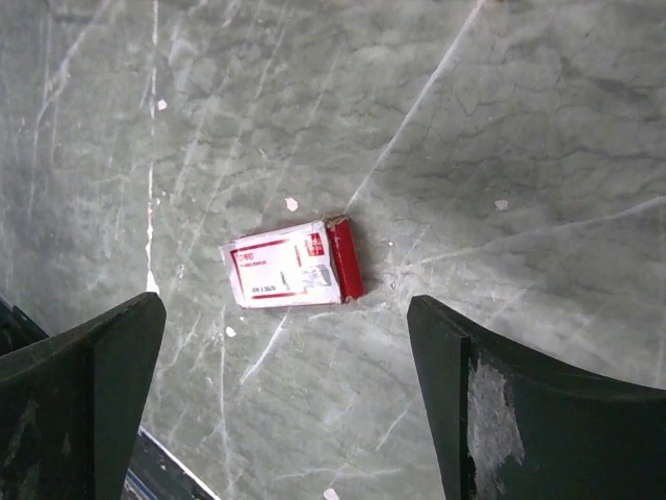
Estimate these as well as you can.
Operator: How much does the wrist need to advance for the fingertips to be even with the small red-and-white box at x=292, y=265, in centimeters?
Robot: ~4.7 centimeters
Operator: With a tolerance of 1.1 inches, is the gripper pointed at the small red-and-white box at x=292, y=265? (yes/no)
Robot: no
